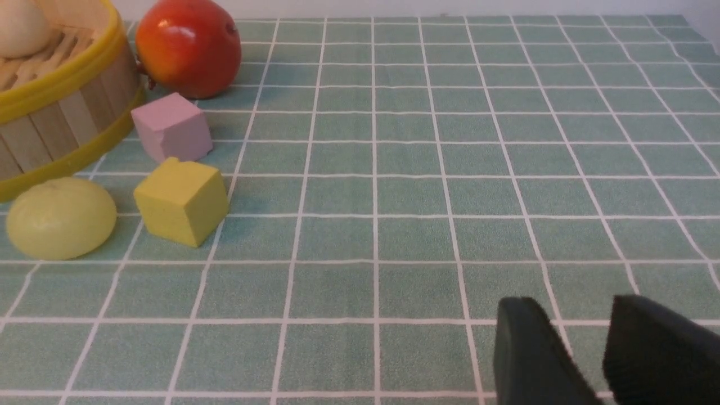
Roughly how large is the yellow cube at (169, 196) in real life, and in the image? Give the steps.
Actual span: about 5.5 cm
Endpoints: (136, 187), (227, 214)
Apparent span = sqrt((227 - 136)^2 + (214 - 187)^2) = 95 px
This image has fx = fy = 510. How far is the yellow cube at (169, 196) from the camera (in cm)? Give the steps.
Depth = focal length * actual span / apparent span = 510 * 5.5 / 95 = 29.5 cm
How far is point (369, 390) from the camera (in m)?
0.243
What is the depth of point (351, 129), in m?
0.399
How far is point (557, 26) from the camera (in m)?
0.527
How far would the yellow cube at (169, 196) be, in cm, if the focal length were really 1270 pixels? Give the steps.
Depth = focal length * actual span / apparent span = 1270 * 5.5 / 95 = 73.5 cm
